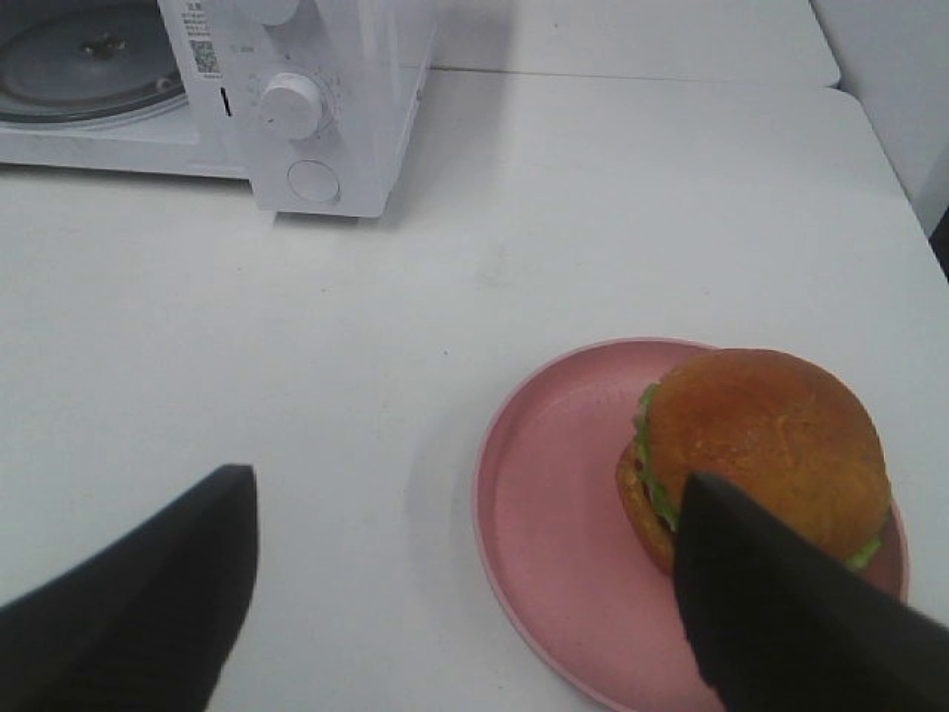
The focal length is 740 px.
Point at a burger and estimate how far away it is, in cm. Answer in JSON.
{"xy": [756, 445], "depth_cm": 29.5}
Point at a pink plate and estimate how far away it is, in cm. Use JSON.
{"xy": [558, 519], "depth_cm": 37.3}
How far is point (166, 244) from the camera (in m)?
0.534
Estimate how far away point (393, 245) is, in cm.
53.2
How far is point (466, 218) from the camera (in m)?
0.551
